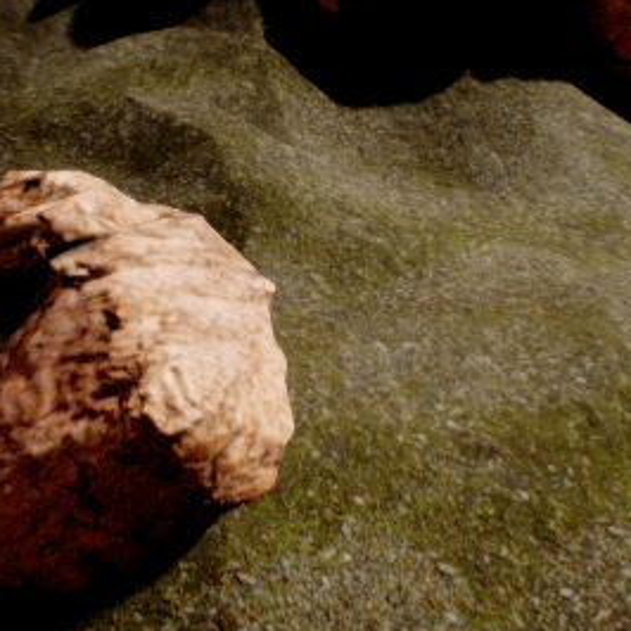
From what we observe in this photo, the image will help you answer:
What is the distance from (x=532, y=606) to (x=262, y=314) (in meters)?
3.28

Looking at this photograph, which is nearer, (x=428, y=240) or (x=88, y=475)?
(x=88, y=475)

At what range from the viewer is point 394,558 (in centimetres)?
583

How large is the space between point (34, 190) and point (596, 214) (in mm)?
7163

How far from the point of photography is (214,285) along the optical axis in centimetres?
729

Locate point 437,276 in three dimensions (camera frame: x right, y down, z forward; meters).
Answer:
(1.34, -0.48, 8.44)

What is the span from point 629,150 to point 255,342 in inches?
298

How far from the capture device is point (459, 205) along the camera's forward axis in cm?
980

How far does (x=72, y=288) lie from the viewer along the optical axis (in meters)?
6.99

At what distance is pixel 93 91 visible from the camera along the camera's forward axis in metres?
9.91

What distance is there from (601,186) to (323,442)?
658cm

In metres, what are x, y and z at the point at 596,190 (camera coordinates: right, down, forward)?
(3.93, -1.80, 10.59)

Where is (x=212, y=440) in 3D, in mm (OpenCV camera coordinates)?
(-742, 848, 5541)

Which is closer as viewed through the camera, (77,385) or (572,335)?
(77,385)

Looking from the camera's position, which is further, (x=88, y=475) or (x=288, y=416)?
(x=288, y=416)

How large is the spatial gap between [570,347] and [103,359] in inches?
176

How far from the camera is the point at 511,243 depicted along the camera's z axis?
29.9 feet

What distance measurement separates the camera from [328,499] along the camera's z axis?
5.98m

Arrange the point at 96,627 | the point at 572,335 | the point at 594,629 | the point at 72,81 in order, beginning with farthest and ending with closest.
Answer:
the point at 72,81 → the point at 572,335 → the point at 594,629 → the point at 96,627

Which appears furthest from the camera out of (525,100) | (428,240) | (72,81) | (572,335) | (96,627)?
(525,100)

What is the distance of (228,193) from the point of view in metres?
8.37

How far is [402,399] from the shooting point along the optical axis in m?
6.86

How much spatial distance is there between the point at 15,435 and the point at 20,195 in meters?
3.23
